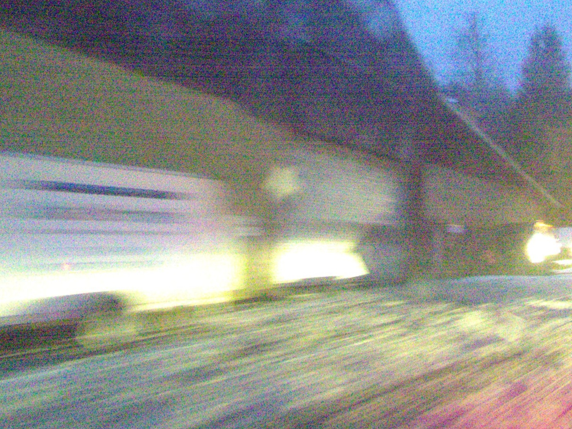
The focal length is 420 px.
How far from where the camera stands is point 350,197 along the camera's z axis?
12.8m

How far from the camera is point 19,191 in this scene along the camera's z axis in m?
4.94

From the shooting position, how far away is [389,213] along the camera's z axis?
46.3ft

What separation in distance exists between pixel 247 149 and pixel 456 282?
7268mm

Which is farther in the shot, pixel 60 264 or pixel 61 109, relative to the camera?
pixel 61 109

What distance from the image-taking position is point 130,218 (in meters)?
5.71

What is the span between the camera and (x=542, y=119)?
94.0 feet

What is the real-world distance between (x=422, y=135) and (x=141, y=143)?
1012 centimetres

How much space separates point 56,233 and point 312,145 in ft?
25.3

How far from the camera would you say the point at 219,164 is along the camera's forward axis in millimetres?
9082

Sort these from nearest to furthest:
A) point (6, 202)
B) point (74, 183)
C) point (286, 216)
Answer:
1. point (6, 202)
2. point (74, 183)
3. point (286, 216)

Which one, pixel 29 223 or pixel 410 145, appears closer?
pixel 29 223

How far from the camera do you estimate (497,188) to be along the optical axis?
18.6 meters

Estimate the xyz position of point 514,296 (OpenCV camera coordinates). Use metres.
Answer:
(4.88, 1.69, 8.70)

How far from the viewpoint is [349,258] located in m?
12.7

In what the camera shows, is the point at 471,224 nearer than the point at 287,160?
No

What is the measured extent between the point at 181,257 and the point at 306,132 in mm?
6295

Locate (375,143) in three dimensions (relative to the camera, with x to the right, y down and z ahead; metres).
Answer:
(2.75, -2.09, 12.73)

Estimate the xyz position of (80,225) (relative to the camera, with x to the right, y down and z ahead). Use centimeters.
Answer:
(-256, 14, 534)

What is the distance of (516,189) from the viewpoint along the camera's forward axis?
20446mm

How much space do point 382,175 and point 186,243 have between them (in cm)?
922

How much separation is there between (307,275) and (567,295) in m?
6.14

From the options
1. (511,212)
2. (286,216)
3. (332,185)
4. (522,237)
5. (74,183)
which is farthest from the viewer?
(511,212)
